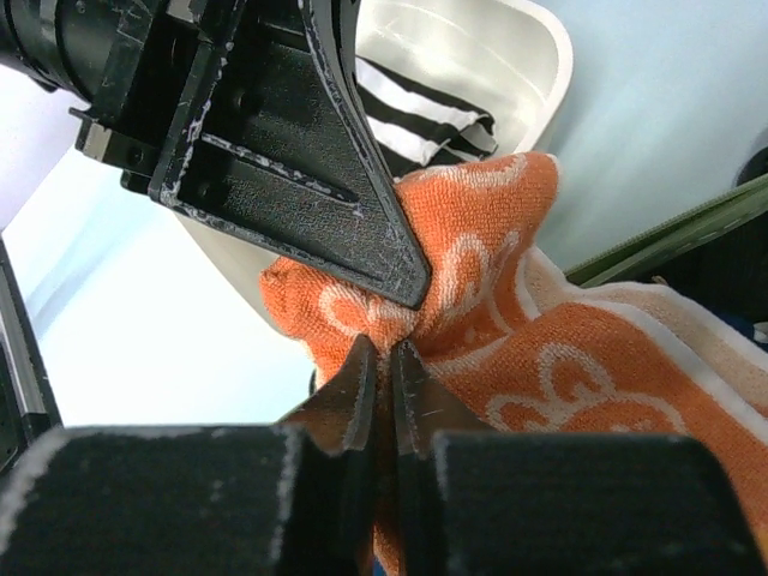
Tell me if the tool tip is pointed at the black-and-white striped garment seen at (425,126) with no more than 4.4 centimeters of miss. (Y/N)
N
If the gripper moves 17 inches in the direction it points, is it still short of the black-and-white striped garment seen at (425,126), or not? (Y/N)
N
